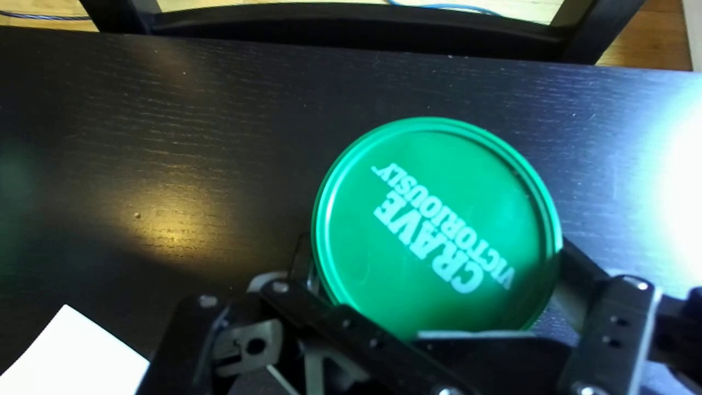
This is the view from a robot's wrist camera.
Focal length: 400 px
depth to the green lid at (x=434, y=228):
14.3 cm
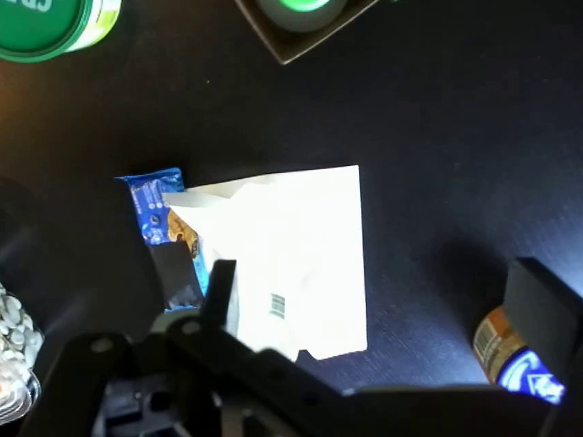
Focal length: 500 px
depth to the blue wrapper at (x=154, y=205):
37.1 cm
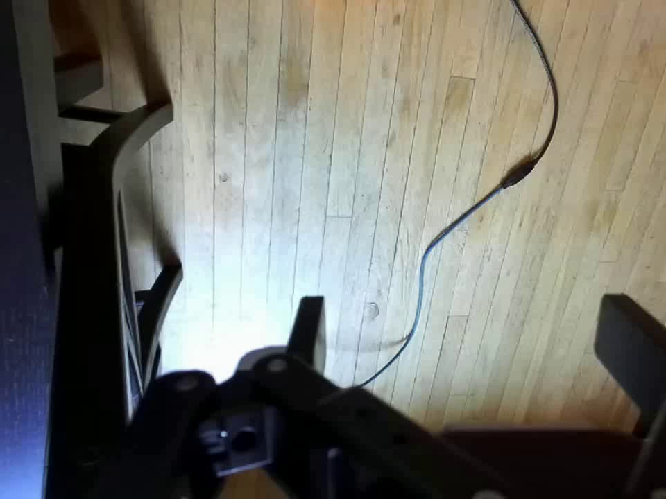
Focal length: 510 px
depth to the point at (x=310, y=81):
117.9 cm
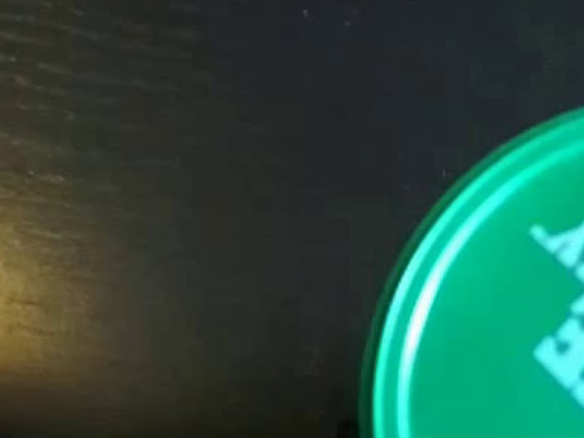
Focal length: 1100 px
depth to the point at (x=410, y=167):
28.3 cm
